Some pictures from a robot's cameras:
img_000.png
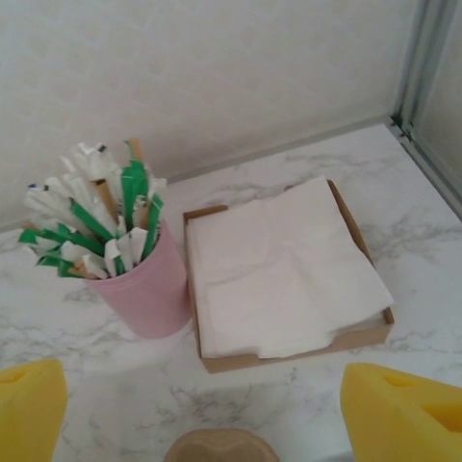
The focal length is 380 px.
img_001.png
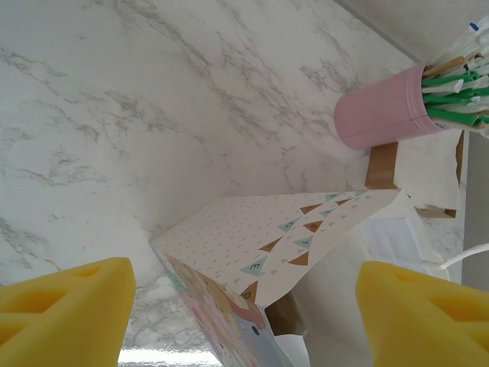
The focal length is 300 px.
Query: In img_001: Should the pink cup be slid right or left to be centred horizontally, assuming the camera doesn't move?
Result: left
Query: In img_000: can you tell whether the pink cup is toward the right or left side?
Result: left
